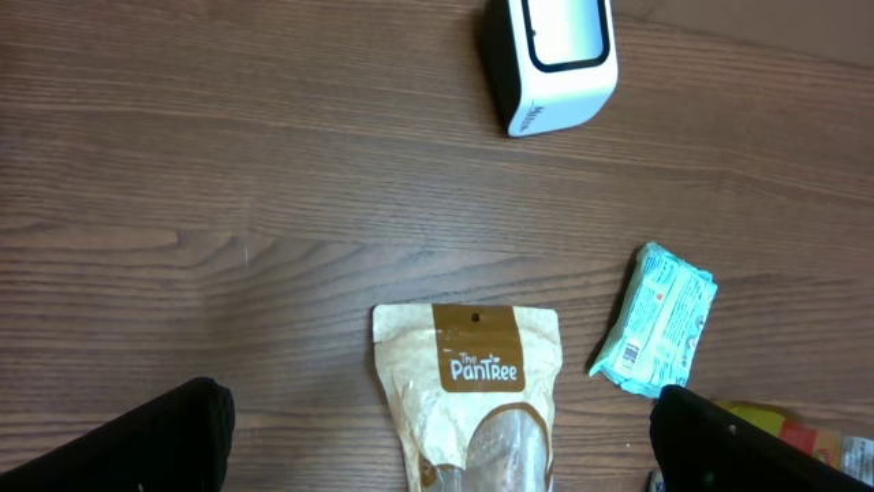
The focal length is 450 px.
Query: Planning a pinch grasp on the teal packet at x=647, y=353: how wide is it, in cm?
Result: About 7.1 cm.
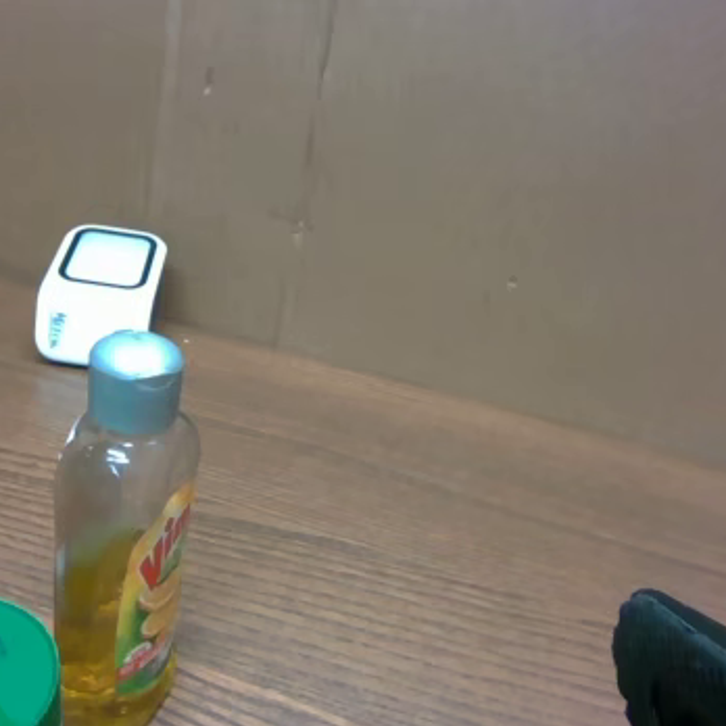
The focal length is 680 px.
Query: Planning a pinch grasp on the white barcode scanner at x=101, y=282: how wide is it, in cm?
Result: About 9.0 cm.
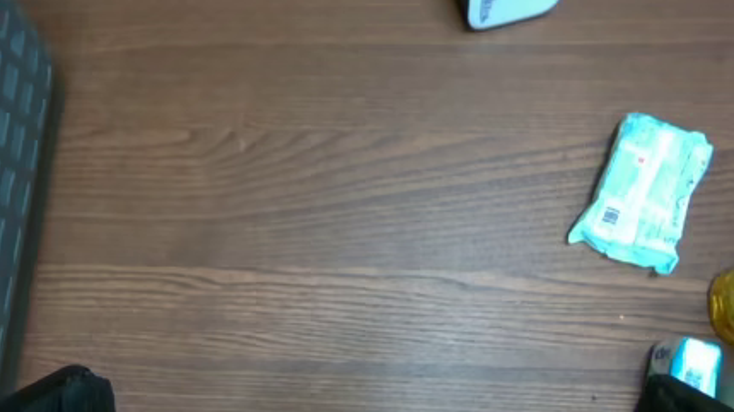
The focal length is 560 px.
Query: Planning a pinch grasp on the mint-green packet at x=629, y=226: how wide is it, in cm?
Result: About 6.6 cm.
